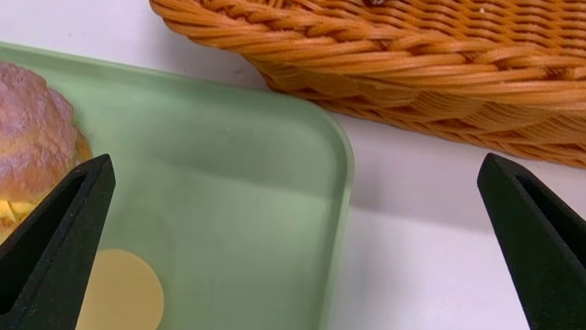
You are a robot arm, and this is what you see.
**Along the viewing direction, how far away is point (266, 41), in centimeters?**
14.5 cm

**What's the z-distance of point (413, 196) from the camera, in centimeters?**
22.2 cm

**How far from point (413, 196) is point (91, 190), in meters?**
0.157 m

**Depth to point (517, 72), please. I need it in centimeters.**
14.1 cm

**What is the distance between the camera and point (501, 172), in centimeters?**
11.2 cm

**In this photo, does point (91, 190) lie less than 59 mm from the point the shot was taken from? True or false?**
false

